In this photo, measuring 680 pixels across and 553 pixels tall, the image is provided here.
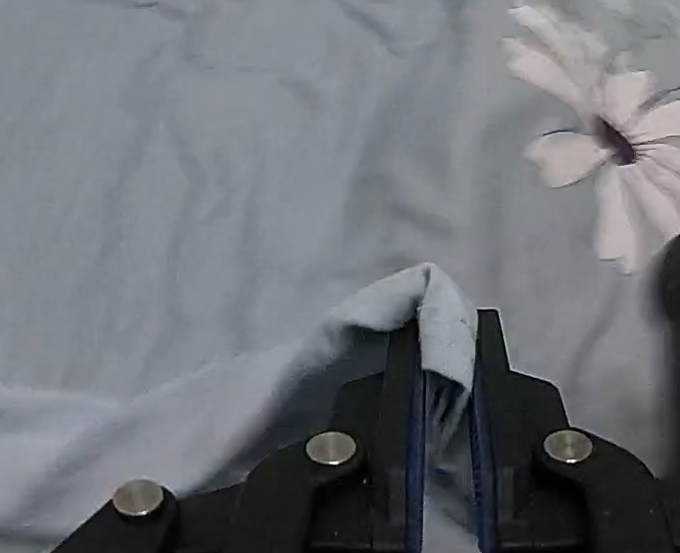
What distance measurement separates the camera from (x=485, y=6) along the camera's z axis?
0.410 meters

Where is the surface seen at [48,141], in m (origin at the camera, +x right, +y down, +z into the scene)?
(-0.210, -0.086, 0.397)

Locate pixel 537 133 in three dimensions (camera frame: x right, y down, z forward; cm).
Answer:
(12.0, -8.6, 35.6)

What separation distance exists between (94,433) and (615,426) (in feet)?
0.755

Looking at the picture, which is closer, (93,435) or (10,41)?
(93,435)

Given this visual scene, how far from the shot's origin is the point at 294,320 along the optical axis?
1.006 ft

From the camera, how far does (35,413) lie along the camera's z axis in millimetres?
236

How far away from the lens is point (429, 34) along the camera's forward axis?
425mm

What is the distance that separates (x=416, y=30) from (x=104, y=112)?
239 mm

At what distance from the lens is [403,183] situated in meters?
0.339

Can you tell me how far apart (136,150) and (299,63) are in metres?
0.132

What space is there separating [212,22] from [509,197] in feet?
0.912

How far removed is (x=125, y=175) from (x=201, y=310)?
119 millimetres

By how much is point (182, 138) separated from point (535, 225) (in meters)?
0.230

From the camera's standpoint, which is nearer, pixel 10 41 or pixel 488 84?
pixel 488 84

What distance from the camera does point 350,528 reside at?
0.076 metres

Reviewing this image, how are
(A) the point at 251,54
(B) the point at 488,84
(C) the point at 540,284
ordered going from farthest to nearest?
(A) the point at 251,54, (B) the point at 488,84, (C) the point at 540,284

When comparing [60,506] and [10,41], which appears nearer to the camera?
[60,506]

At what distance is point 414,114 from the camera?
371mm

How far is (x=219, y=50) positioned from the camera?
0.434 m

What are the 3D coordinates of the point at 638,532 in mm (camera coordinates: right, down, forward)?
(34, 32, 63)

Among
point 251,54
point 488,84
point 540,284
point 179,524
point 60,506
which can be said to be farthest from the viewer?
point 251,54

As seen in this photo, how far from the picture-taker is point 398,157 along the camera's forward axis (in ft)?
1.157
